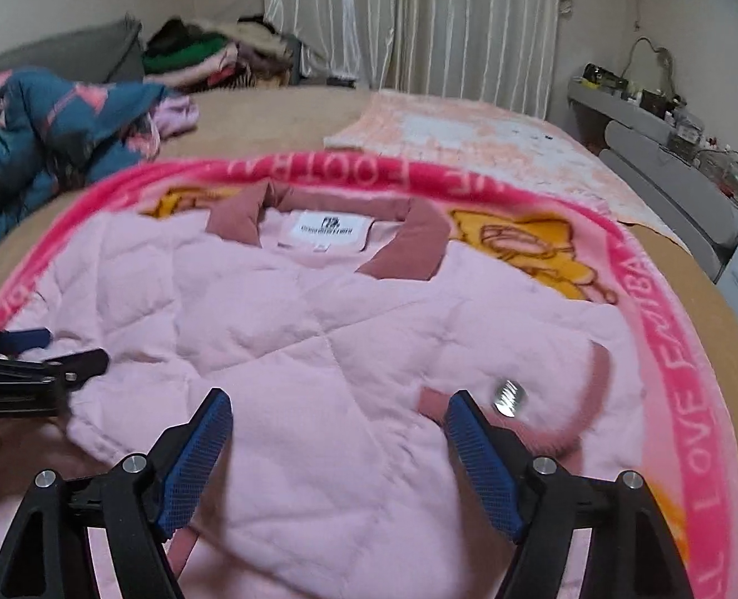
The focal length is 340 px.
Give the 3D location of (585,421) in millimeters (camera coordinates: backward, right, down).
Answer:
(-142, 113, 61)

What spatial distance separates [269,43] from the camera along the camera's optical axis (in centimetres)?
163.9

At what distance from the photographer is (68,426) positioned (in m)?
0.113

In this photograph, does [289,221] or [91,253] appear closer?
[91,253]

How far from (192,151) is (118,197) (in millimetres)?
282

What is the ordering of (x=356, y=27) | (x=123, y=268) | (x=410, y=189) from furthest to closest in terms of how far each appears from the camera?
(x=356, y=27)
(x=410, y=189)
(x=123, y=268)

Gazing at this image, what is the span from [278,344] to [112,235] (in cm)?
21.2

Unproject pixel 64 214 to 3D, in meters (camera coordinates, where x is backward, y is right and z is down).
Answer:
(-0.376, -0.492, -0.146)

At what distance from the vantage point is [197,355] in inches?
6.02

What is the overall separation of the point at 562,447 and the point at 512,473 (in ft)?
0.259

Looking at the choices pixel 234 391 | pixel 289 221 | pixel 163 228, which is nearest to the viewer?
pixel 234 391

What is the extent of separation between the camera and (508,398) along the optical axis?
0.145 m

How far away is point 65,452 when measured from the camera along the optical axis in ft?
0.444

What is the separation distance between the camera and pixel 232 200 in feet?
1.087

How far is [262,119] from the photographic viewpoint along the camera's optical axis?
0.840 m

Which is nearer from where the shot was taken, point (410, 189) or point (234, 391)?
point (234, 391)

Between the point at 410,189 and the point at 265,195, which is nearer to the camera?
the point at 265,195

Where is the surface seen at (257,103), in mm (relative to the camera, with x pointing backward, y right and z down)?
(-1033, -386, -712)

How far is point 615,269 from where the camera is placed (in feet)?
1.134

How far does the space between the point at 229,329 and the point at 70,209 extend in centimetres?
49.6

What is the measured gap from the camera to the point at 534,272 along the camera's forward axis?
33.3 cm

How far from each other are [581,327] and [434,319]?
0.117 m

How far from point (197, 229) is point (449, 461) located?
1.020 feet
